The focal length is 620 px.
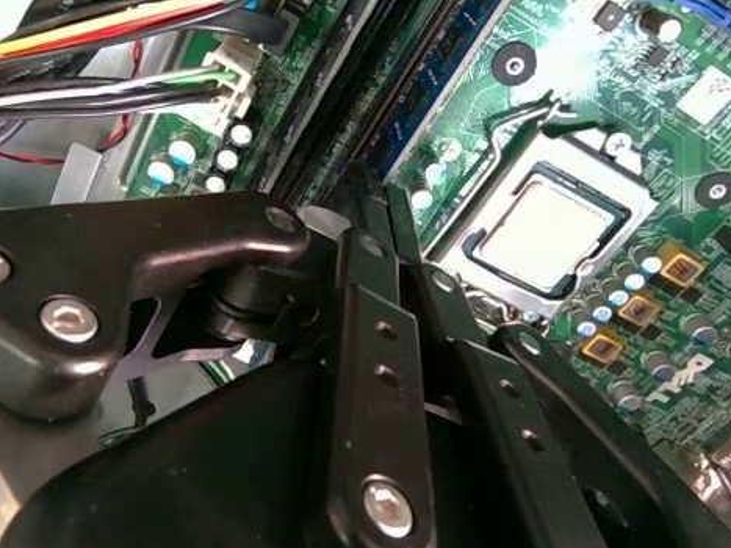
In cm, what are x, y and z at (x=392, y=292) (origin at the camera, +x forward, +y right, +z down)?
(11.3, 0.5, 0.3)

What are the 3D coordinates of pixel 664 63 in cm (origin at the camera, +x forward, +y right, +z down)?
(16.9, 8.0, -5.7)

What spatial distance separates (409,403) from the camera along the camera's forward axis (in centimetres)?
8.5

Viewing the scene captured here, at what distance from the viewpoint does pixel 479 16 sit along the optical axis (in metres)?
0.156

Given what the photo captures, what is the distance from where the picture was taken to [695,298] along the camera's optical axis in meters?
0.213

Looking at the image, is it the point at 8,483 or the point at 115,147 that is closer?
the point at 8,483

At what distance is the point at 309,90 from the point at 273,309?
0.230 feet

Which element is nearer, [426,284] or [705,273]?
[426,284]

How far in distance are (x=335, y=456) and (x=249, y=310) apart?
0.049 m

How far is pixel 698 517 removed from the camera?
0.318 ft

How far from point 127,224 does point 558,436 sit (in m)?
0.082

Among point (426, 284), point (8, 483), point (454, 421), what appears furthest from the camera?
point (426, 284)

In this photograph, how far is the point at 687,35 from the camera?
0.541ft

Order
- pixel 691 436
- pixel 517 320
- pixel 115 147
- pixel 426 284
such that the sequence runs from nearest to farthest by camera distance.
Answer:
pixel 426 284 → pixel 115 147 → pixel 517 320 → pixel 691 436

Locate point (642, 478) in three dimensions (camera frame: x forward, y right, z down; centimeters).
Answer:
(10.2, 4.3, 3.2)

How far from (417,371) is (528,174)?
0.108 meters

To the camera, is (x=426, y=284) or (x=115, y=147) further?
(x=115, y=147)

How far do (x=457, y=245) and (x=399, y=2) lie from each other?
0.075 meters

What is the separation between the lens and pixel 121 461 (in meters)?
0.064

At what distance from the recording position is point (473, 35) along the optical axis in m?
0.157

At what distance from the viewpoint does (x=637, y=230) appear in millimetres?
197

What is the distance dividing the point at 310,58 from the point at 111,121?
0.227ft

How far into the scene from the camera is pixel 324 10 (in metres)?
0.157
